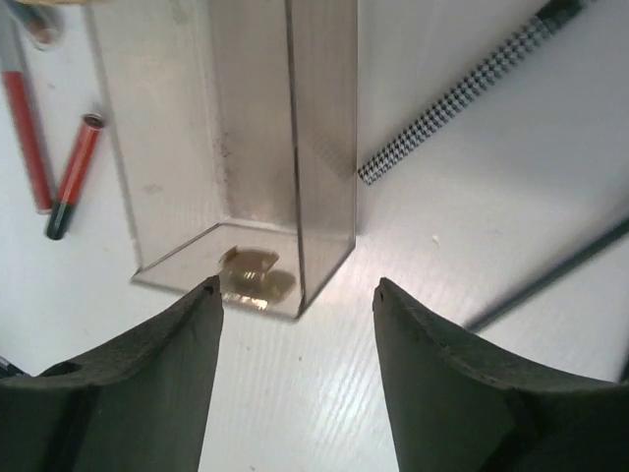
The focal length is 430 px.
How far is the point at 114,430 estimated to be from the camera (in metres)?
0.062

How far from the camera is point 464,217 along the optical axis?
0.180m

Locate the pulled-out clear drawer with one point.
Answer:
(177, 147)

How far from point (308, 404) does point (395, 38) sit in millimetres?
207

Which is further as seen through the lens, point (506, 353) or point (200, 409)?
point (200, 409)

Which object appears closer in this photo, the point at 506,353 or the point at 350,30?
the point at 506,353

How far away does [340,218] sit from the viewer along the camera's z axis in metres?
0.192

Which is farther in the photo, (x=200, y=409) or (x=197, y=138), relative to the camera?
(x=197, y=138)

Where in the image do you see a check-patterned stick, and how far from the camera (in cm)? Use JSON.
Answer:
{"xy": [462, 98], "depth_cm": 16.2}

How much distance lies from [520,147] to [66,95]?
250 mm

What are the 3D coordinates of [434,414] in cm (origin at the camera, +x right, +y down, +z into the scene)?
(2.4, 3.6, 8.5)

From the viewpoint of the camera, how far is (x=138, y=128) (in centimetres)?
23.6

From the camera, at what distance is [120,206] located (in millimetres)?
265

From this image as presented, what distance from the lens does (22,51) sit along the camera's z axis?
9.91 inches

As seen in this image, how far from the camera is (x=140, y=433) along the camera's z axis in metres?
0.072

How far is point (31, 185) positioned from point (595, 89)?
317 mm

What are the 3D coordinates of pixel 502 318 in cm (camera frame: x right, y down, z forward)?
(8.3, 3.6, 18.9)

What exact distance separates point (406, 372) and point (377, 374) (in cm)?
13.1

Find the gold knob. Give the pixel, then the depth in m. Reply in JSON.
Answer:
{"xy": [252, 270], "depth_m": 0.185}

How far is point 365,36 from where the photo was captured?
0.556 feet
